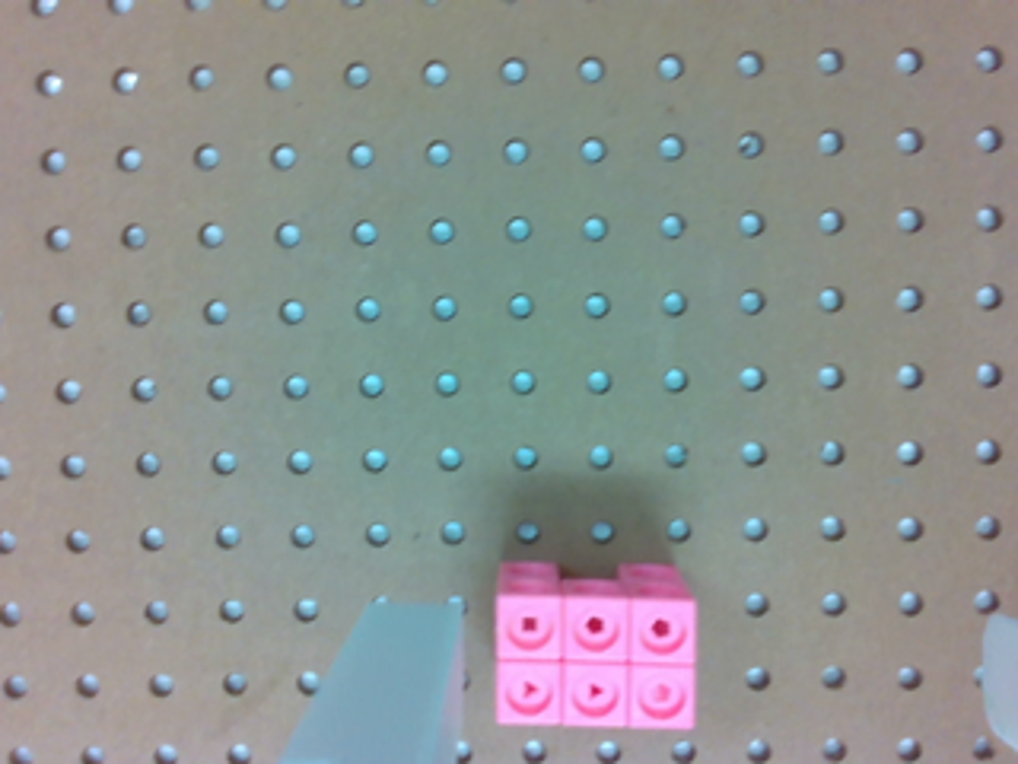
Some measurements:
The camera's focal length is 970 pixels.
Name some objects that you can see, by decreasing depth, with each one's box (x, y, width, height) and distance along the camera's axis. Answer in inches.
1. pink plastic block: [630, 665, 67, 64]; 11.5 in
2. pink plastic block: [496, 563, 67, 96]; 11.5 in
3. pink plastic block: [563, 662, 67, 67]; 11.4 in
4. pink plastic block: [560, 579, 70, 83]; 11.4 in
5. pink plastic block: [496, 662, 67, 64]; 11.4 in
6. pink plastic block: [620, 567, 77, 98]; 11.3 in

